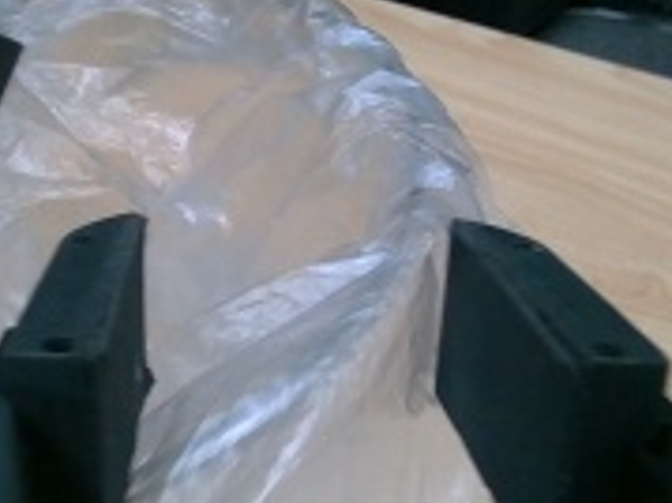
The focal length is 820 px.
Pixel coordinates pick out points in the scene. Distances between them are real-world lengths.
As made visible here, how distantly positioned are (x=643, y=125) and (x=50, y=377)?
415 mm

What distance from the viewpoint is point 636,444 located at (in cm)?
7.5

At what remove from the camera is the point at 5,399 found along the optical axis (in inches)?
2.55

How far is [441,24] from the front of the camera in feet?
1.721

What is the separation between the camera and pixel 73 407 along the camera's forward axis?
2.64 inches

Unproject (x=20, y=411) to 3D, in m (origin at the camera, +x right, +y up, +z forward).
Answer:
(-0.027, -0.013, 0.066)

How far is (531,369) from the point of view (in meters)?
0.079

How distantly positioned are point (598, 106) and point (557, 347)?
0.398m

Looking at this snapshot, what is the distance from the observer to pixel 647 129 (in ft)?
1.410

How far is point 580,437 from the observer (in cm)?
7.4

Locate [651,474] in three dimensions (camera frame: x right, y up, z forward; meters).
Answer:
(0.026, -0.019, 0.073)

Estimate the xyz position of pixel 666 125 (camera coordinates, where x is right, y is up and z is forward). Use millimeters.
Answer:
(164, 64, 434)

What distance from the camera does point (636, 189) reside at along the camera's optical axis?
0.391m

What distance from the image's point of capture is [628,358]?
0.072 meters
